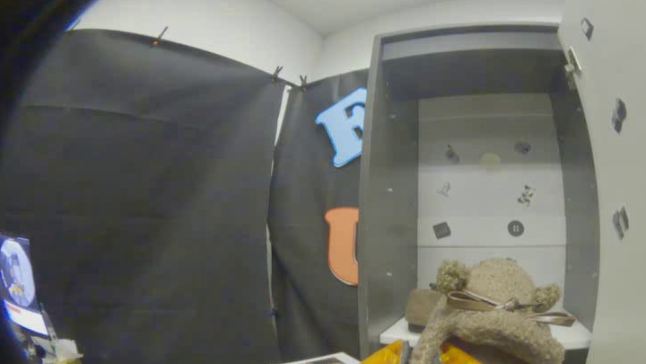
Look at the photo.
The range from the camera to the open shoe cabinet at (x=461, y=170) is 65 centimetres.
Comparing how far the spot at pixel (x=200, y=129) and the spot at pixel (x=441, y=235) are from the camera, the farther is the spot at pixel (x=200, y=129).
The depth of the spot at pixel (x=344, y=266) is 101 centimetres.
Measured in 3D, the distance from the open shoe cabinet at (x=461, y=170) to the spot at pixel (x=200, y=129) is 100 centimetres.
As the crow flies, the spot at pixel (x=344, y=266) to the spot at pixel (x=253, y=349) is 57 centimetres.
